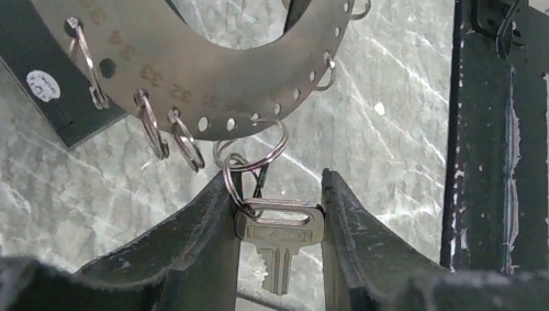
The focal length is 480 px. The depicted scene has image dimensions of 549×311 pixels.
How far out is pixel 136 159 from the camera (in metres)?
0.303

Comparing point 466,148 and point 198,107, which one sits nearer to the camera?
point 198,107

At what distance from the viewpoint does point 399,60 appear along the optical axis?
39.2 centimetres

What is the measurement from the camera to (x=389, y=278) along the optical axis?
0.070m

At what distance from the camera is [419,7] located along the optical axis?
409mm

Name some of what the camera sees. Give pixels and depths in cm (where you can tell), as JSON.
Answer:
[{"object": "flat silver crescent plate", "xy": [170, 19], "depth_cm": 11.8}, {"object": "small split keyring", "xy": [251, 154]}]

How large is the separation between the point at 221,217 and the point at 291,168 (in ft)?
0.790

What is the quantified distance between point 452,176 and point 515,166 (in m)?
0.074

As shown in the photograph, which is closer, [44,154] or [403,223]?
[44,154]

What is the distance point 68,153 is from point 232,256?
0.209 metres

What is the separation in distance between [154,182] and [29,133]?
0.077 metres

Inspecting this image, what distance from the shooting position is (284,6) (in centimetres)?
35.3

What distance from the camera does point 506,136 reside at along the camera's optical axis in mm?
431

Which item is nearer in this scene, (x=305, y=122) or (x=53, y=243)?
(x=53, y=243)

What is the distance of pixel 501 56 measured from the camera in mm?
436

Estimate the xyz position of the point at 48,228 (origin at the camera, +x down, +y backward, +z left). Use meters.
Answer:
(0.041, -0.282, 0.128)

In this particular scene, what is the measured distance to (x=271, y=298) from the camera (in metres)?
0.328

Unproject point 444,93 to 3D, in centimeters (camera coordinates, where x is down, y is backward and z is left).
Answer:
(-5.4, -40.9, -15.1)
